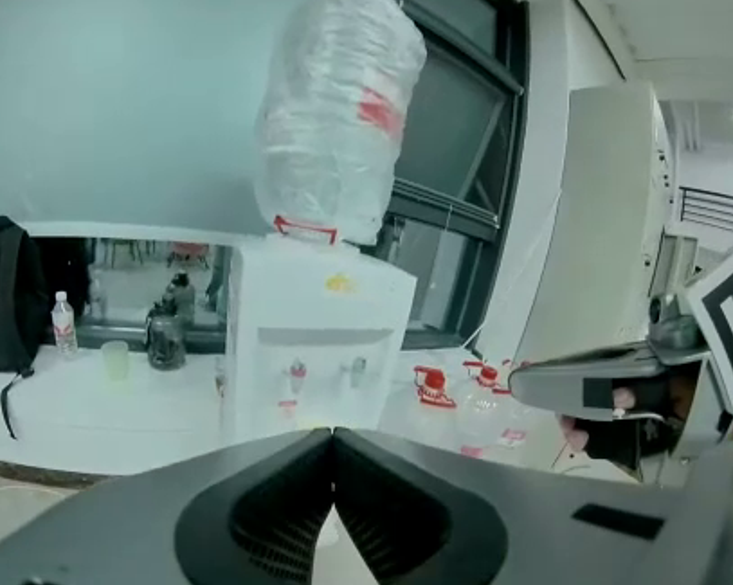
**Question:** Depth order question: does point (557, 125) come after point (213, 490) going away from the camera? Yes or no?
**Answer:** Yes.

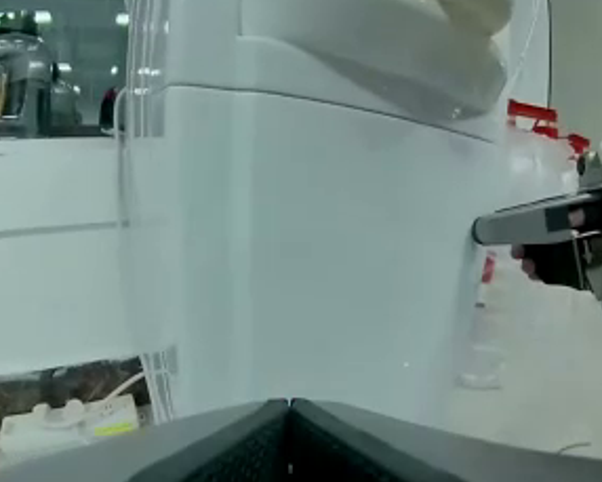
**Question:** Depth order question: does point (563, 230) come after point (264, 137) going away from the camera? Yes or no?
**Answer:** Yes.

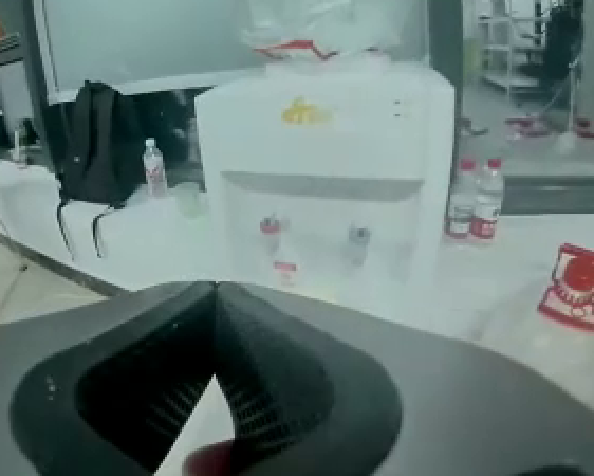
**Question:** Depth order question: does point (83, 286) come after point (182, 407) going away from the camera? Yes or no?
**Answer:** Yes.

